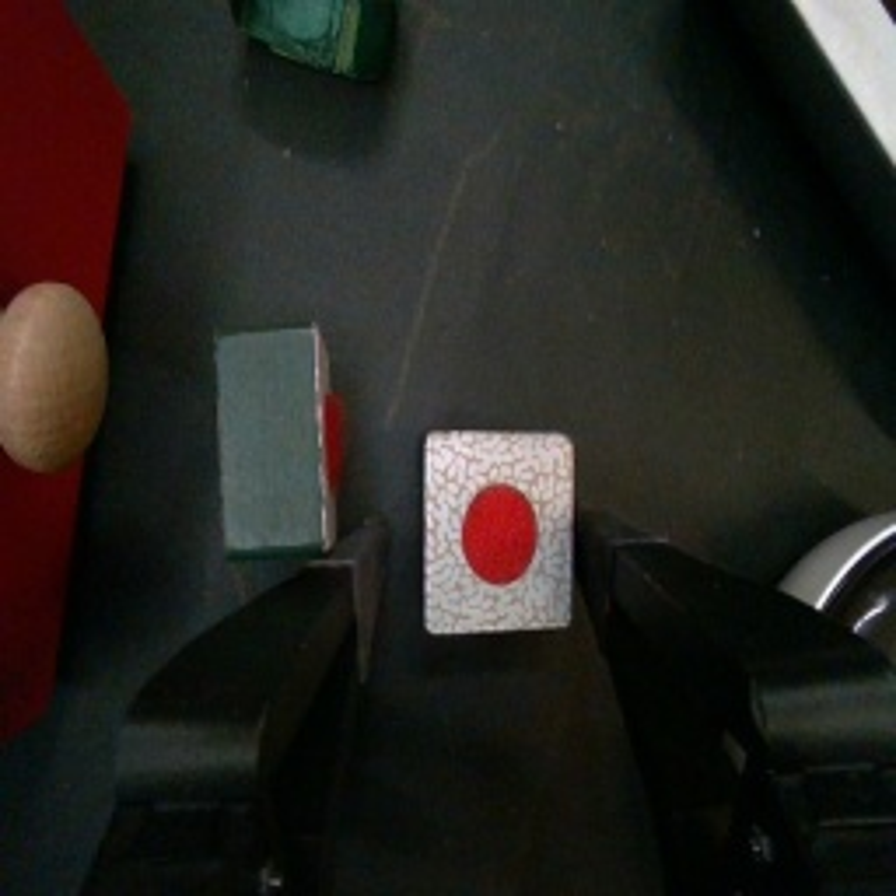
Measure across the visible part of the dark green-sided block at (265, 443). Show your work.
True size ~ 2.2 cm
Edge pixels: (223, 446), (324, 441)
Size in the image = sqrt((324 - 223)**2 + (446 - 441)**2) = 101 px
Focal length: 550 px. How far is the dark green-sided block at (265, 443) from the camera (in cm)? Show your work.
Distance = focal length * true size / size in the image = 550 * 2.2 / 101 = 12.0 cm
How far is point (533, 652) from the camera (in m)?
0.157
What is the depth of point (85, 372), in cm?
9.0
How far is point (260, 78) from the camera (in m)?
0.150
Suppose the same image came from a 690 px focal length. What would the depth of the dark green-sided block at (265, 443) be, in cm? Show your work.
Distance = focal length * true size / size in the image = 690 * 2.2 / 101 = 15.0 cm
